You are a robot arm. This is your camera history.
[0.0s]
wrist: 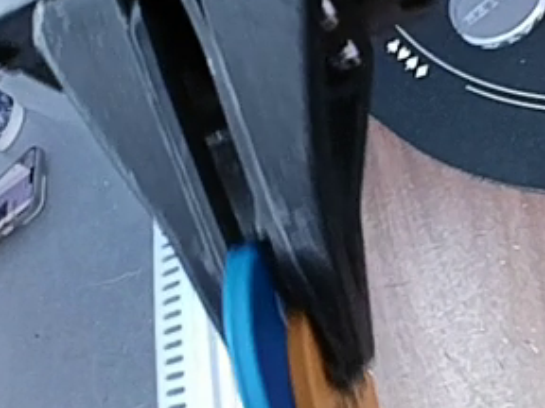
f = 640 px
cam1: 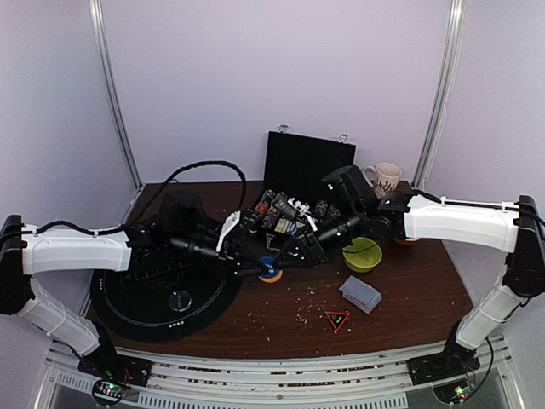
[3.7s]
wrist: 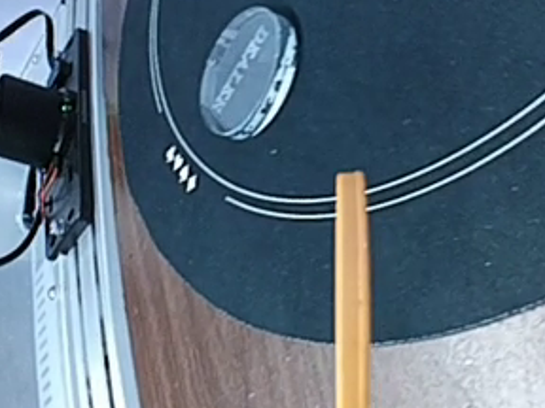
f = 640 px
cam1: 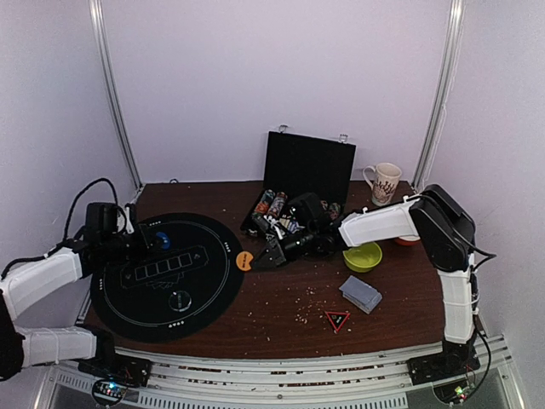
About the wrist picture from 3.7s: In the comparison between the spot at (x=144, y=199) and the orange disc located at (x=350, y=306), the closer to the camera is the orange disc located at (x=350, y=306).
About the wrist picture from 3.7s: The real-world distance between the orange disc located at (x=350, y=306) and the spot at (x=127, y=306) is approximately 11.1 in.
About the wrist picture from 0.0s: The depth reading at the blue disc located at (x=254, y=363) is 3.6 in.
